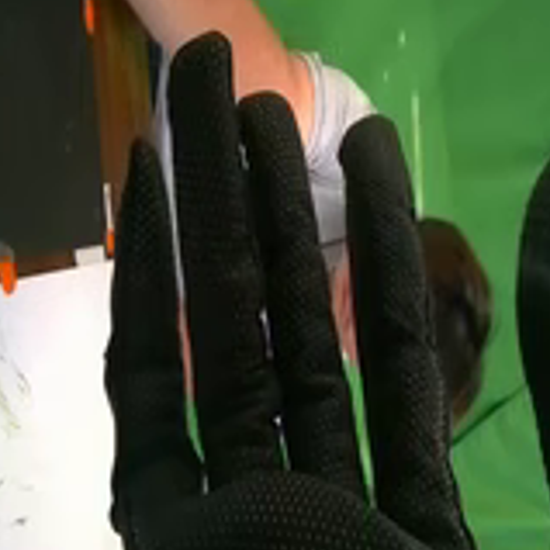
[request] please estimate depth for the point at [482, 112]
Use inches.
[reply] 51.0 in
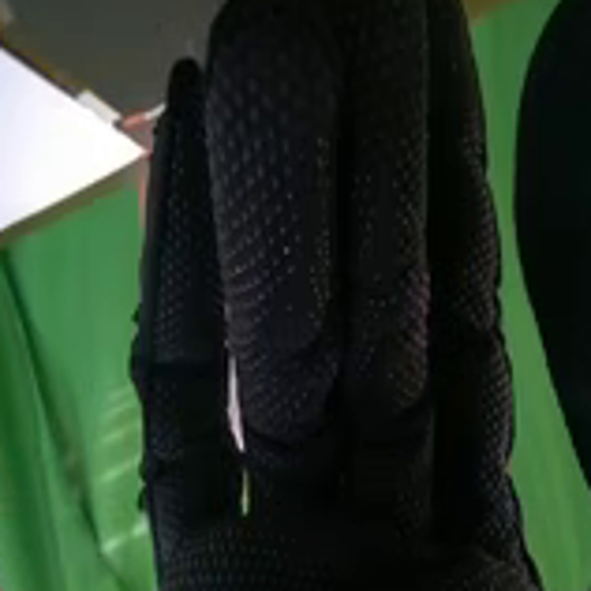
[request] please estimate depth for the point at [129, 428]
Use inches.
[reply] 49.6 in
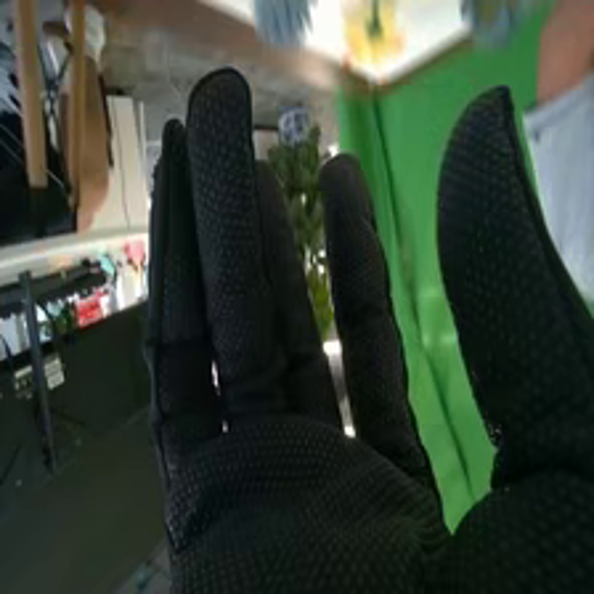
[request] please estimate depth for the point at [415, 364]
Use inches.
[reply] 50.5 in
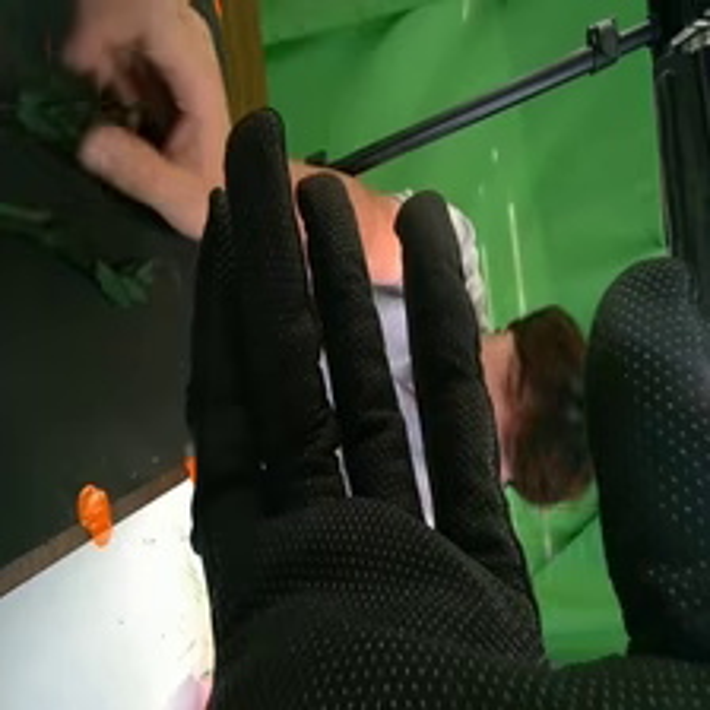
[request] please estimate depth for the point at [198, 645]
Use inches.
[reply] 9.8 in
